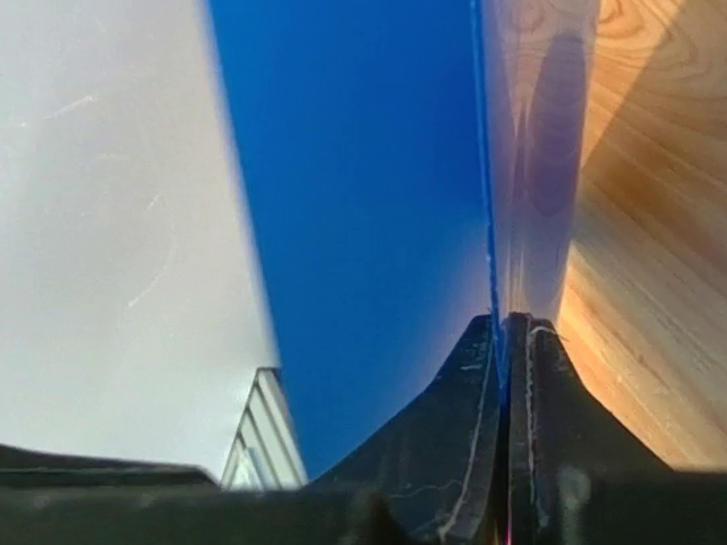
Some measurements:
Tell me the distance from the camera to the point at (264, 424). 73.4 centimetres
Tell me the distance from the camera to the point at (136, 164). 58.9 centimetres
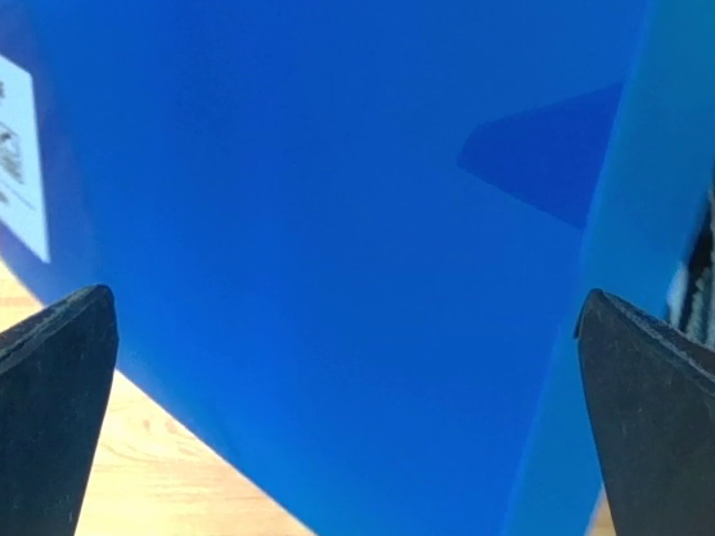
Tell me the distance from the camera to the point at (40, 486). 11.5 centimetres
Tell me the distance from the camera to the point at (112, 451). 36.0 centimetres
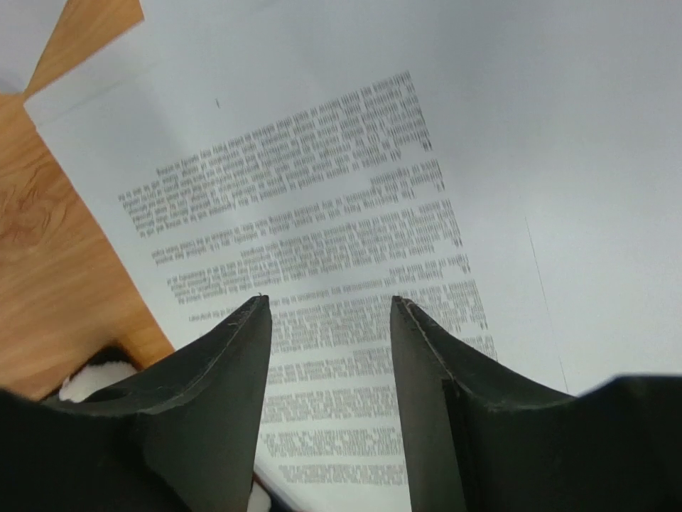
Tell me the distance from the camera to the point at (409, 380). 11.0 centimetres
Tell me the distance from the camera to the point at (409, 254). 20.1 centimetres
